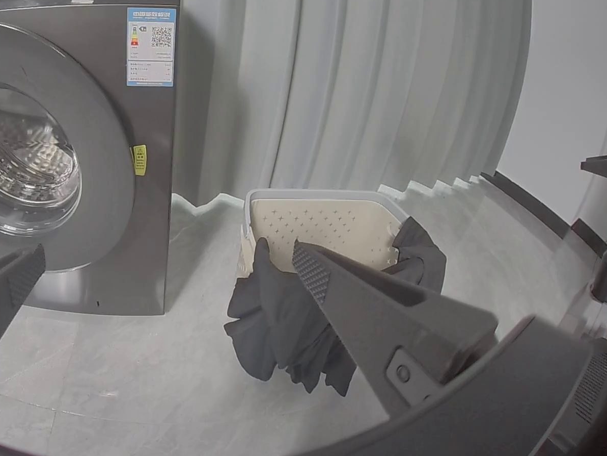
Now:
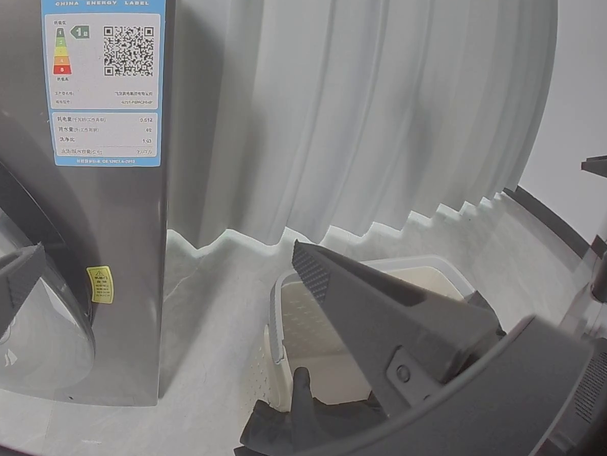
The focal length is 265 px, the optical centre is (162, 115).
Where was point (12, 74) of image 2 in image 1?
[112, 45]
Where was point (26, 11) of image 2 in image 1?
[120, 19]
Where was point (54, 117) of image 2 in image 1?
[129, 63]
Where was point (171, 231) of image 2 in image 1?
[175, 194]
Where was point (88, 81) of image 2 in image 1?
[145, 49]
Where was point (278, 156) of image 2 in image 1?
[259, 128]
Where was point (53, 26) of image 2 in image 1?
[131, 26]
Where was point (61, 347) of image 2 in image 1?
[115, 200]
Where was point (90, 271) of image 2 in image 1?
[135, 150]
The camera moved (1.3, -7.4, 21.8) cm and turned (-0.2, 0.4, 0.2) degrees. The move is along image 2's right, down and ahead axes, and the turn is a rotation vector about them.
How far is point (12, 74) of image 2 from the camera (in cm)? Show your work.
Match in image 1: (112, 45)
Lens distortion: too large to triangulate
Estimated depth ≈ 14.0 cm
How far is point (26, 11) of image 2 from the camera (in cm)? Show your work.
Match in image 1: (120, 19)
Lens distortion: too large to triangulate
Estimated depth ≈ 12.8 cm
